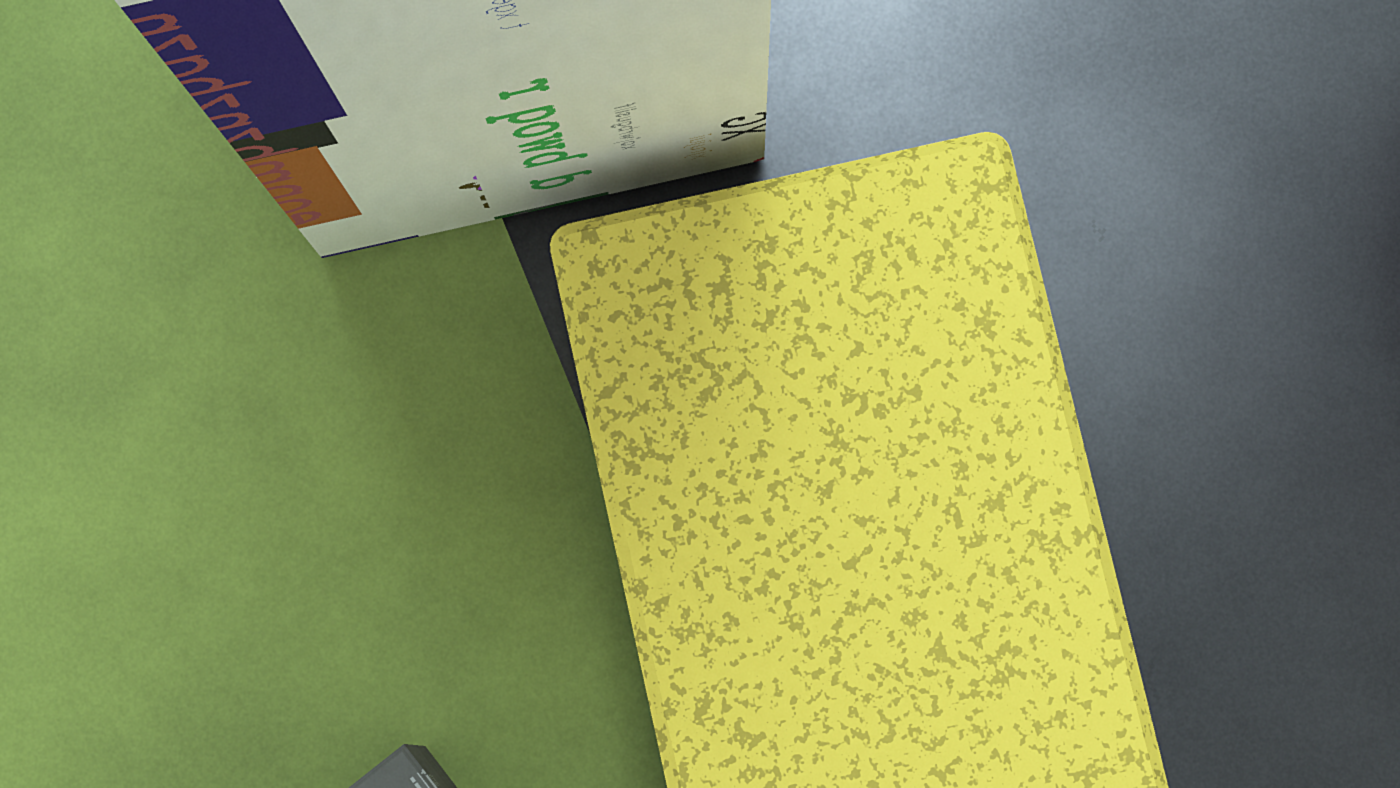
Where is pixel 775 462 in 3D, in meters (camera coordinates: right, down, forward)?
(0.011, 0.010, 0.367)

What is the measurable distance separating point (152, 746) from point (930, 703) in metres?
0.119

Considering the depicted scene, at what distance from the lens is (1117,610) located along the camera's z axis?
364 mm

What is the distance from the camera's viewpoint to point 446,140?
34.7cm

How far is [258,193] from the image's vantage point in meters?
0.400

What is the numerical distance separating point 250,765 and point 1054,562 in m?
0.126

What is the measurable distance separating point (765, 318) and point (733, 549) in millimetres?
34

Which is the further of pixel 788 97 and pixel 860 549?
pixel 788 97

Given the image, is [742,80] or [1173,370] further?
[1173,370]

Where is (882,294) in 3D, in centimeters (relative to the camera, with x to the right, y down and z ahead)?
(2.7, -1.5, 37.0)

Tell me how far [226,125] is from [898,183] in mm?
104

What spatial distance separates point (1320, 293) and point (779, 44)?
93 mm

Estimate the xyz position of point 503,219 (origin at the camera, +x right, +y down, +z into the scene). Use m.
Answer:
(-0.031, -0.027, 0.400)

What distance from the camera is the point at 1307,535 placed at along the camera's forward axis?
0.390m

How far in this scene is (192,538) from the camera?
0.392m

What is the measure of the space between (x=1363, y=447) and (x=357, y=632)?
6.20 inches

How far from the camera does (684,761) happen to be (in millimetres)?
361

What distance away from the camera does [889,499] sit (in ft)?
1.200

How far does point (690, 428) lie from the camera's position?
36.8cm

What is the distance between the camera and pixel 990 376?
368mm
